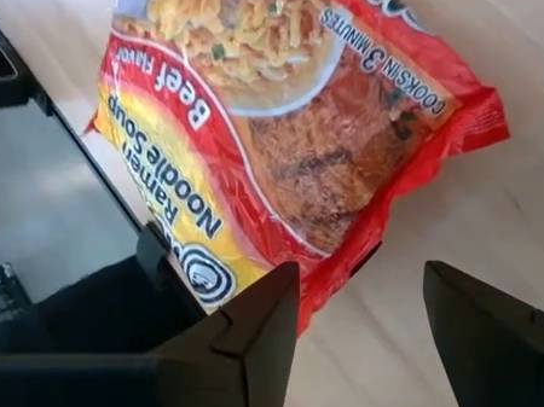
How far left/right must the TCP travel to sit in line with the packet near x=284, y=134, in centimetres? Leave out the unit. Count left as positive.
2.2
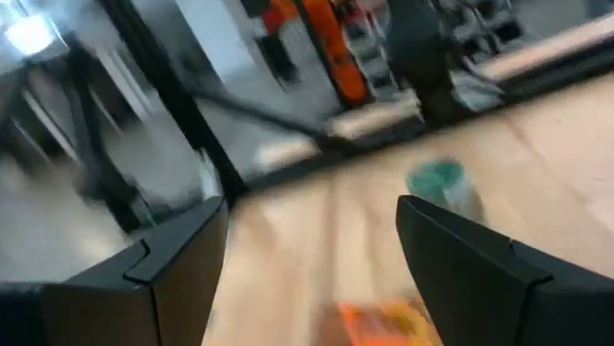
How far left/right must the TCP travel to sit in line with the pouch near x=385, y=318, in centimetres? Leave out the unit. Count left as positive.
-7.9
